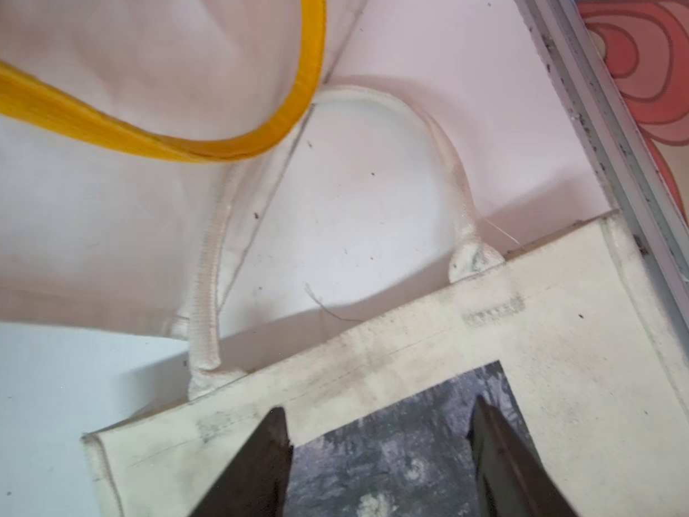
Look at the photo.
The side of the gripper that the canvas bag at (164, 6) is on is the left.
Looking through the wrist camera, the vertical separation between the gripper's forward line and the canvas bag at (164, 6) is 9.0 cm up.
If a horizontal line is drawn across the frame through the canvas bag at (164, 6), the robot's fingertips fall below it.
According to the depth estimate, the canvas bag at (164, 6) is 16.0 cm from the camera.
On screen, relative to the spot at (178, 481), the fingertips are higher.
